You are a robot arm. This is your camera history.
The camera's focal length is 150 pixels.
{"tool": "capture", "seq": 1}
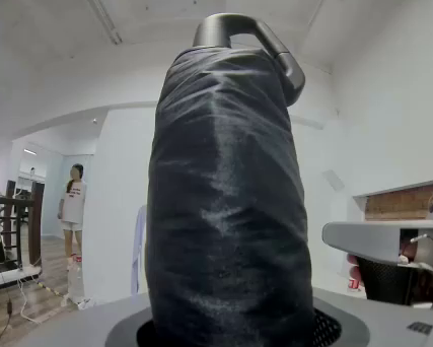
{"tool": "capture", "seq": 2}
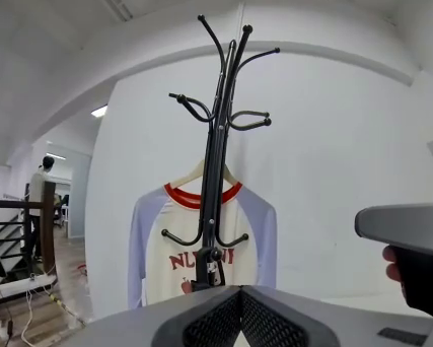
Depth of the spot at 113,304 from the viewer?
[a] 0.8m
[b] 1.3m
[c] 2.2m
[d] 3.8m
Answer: [a] 0.8m
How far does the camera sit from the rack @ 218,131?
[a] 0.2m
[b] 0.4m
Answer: [b] 0.4m
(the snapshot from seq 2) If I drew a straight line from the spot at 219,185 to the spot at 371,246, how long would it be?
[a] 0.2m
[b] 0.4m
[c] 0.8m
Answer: [c] 0.8m
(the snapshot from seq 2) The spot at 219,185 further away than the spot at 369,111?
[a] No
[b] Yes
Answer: [a] No
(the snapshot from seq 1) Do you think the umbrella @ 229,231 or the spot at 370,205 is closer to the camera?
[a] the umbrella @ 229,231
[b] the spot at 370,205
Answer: [a] the umbrella @ 229,231
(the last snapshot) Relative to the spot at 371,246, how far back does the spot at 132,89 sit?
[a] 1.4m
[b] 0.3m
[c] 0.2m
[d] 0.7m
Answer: [d] 0.7m
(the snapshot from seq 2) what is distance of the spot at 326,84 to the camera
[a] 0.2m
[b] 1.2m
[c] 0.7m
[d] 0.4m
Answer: [c] 0.7m
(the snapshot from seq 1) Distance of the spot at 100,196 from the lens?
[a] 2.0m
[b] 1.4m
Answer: [b] 1.4m
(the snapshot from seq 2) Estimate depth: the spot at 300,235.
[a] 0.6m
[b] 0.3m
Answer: [a] 0.6m
